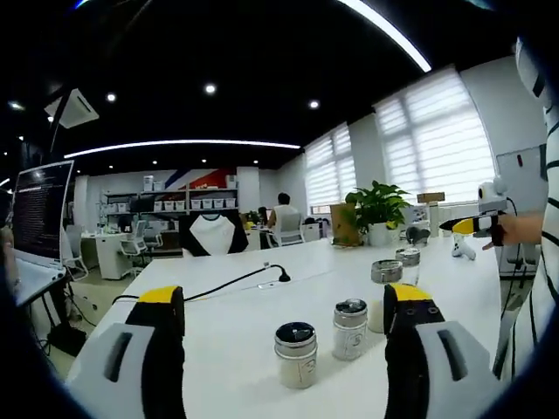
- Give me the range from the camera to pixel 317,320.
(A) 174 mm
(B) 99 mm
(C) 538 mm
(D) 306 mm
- D
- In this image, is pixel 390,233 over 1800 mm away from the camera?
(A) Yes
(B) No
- B
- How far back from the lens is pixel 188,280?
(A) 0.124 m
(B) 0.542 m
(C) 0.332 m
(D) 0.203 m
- B
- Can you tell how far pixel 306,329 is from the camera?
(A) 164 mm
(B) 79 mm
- A
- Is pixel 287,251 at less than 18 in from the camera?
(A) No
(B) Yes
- A
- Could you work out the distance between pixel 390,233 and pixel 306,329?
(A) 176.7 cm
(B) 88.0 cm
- B
